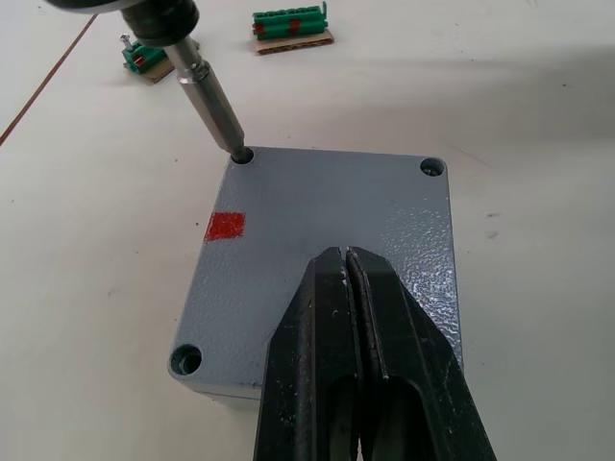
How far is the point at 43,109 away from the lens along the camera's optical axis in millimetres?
226

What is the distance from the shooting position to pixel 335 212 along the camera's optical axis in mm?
112

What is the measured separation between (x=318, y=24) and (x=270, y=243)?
0.195 meters

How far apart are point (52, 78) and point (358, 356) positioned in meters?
0.276

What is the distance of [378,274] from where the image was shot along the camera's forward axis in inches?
3.23

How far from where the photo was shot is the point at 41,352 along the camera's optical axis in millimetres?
149

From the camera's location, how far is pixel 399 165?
0.393 ft

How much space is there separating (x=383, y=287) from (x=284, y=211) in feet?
0.152

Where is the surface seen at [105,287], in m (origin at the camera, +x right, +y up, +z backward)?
(-0.088, -0.025, -0.163)

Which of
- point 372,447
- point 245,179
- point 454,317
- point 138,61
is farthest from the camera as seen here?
point 138,61

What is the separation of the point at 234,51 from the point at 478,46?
15.9 centimetres

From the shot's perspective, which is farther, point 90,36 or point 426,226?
point 90,36

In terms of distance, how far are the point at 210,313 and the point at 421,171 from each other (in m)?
0.075

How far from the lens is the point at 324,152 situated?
0.406ft

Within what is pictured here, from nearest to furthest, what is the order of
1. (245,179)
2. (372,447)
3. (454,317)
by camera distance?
(372,447) → (454,317) → (245,179)

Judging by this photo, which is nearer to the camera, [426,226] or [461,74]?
[426,226]

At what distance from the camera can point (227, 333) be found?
0.095 metres

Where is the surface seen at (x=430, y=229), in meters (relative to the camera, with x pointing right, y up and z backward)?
(0.035, 0.000, -0.108)

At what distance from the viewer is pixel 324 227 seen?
10.9cm

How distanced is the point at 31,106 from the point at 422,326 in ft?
0.871

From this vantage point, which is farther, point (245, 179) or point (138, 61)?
point (138, 61)

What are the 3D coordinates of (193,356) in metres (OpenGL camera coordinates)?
(-0.029, -0.032, -0.096)

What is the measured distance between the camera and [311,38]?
248 mm
